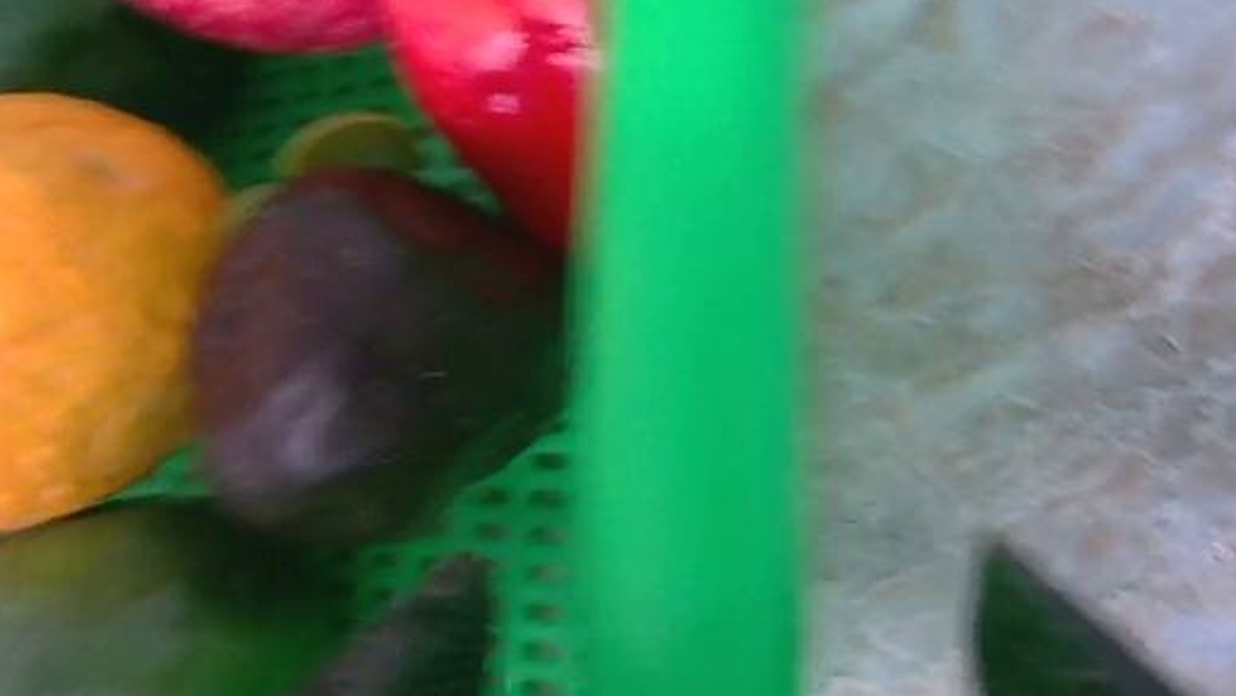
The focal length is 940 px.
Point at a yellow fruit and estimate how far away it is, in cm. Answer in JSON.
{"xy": [75, 212], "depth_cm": 14.1}
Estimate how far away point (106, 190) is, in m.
0.145
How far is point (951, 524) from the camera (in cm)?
14.8
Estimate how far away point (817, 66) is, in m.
0.172
